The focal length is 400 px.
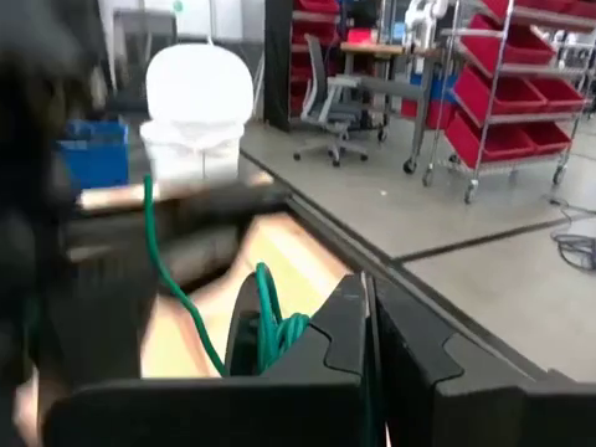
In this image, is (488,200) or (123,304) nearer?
(123,304)

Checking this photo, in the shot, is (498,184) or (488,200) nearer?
(488,200)

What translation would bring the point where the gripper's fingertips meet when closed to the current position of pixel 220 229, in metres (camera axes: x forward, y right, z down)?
(0.056, -0.050, -0.017)

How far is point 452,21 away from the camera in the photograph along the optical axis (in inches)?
113.35

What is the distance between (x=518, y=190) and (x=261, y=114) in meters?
2.994

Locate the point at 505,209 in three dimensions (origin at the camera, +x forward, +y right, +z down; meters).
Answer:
(2.711, 1.466, -0.100)

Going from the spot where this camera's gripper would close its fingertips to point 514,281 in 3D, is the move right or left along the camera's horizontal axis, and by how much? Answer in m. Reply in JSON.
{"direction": "right", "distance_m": 1.035}

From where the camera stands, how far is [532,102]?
271.4cm

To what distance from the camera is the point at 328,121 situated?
3.480m

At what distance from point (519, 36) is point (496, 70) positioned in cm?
37.9

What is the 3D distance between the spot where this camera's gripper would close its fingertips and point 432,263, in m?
2.027

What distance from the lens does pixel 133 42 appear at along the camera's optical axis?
329.0 centimetres

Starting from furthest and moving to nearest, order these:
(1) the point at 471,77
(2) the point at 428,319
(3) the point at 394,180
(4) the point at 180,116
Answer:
1. (3) the point at 394,180
2. (1) the point at 471,77
3. (4) the point at 180,116
4. (2) the point at 428,319

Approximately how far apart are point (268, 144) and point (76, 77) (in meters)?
4.020

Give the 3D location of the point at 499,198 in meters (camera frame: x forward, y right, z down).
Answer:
(2.913, 1.525, -0.192)

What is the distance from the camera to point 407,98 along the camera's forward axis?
10.856 feet

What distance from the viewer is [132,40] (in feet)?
10.770

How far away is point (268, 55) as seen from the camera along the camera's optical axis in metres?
4.392

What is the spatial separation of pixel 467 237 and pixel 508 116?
1.032 m

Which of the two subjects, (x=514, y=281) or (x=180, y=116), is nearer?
(x=180, y=116)

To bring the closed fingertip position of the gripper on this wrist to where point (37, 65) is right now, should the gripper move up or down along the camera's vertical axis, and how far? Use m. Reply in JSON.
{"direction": "up", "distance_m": 0.052}

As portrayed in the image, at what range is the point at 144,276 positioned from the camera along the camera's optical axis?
120 millimetres

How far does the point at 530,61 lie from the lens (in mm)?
2607

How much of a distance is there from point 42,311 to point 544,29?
3.618 metres

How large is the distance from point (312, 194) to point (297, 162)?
78.6 centimetres

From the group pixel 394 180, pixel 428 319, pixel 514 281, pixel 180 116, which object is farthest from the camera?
pixel 394 180

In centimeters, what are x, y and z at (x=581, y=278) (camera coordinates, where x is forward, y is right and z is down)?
(189.9, 143.0, 28.0)
